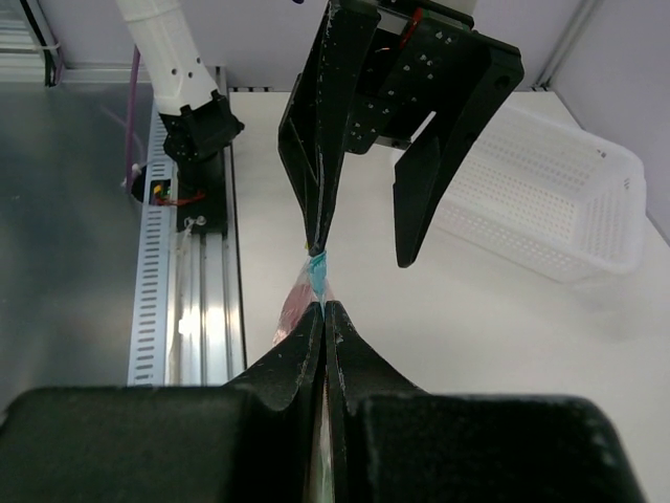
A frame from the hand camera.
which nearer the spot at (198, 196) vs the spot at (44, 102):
The spot at (198, 196).
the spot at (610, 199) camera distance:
25.1 inches.
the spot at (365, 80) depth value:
8.4 inches.
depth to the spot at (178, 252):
21.8 inches.
